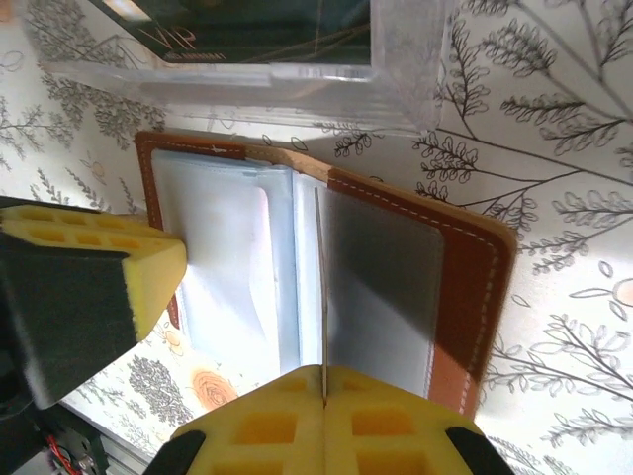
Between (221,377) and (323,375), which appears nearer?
(323,375)

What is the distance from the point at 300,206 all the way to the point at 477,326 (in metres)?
0.069

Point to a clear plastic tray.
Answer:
[397,69]

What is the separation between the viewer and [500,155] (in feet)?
0.343

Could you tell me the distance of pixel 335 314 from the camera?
143 mm

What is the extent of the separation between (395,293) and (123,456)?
0.344m

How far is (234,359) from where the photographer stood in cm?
18.8

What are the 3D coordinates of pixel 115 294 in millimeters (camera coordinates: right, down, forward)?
(-69, 19, 129)

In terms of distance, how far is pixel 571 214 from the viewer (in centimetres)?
10.2

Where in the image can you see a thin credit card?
(323, 307)

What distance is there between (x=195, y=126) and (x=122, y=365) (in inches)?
7.81

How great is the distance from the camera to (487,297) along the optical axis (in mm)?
113

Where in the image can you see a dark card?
(267,29)

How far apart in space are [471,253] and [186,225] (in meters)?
0.114

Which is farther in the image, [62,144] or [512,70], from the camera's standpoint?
[62,144]

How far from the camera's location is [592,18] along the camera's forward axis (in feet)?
0.279

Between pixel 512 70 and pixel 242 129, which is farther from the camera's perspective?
pixel 242 129

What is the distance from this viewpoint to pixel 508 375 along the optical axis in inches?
5.09

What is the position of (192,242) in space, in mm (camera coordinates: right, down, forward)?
(-55, 2, 166)

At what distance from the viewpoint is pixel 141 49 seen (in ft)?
0.488
